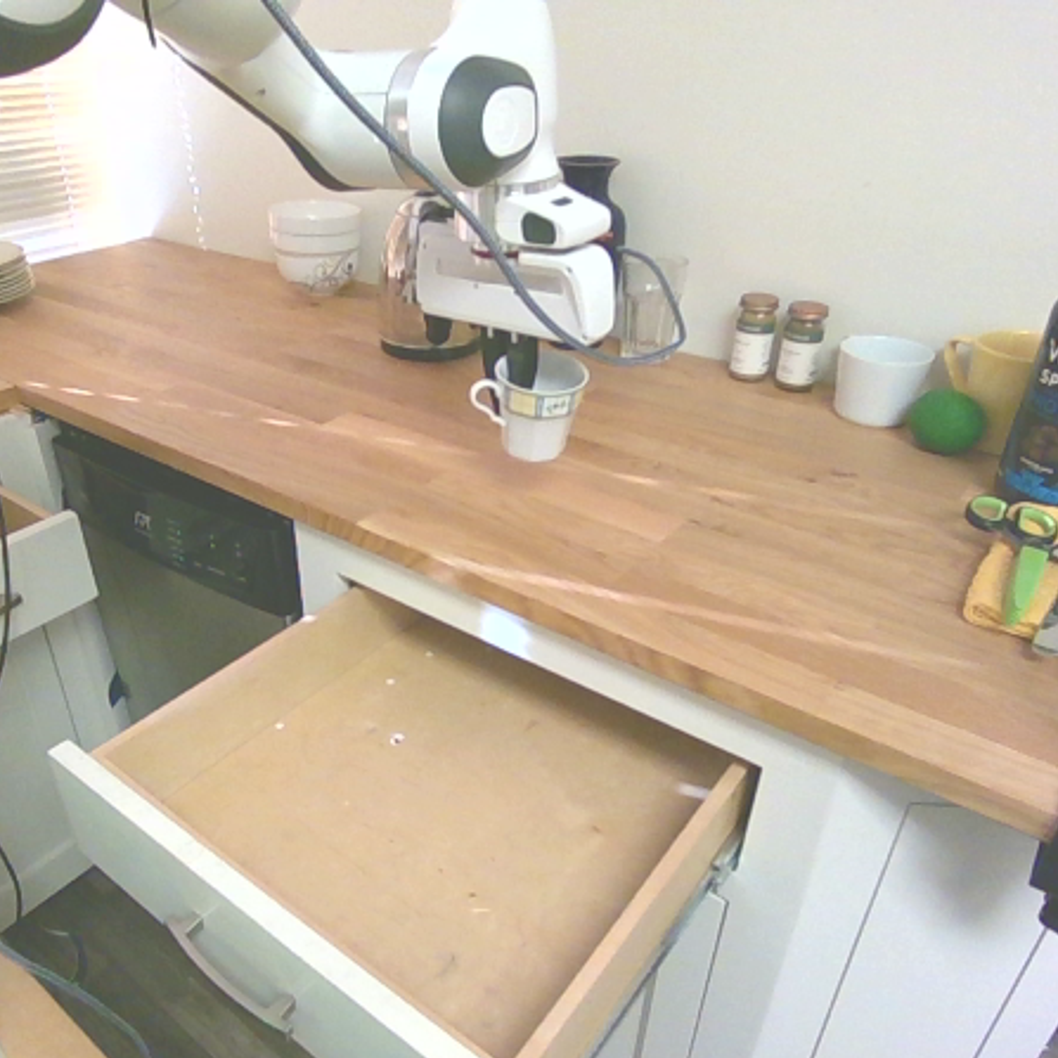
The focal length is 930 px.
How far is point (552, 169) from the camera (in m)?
0.74
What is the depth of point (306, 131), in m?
0.68
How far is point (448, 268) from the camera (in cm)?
83.1
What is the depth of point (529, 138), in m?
0.68
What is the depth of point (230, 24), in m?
0.48
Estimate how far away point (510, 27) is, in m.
0.67
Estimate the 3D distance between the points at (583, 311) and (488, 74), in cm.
19.1
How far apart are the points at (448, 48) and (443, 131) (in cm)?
6.1
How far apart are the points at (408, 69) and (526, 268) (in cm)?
18.8
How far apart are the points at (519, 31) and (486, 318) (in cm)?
22.5
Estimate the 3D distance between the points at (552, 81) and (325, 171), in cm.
18.7
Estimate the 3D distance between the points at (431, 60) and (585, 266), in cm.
18.9
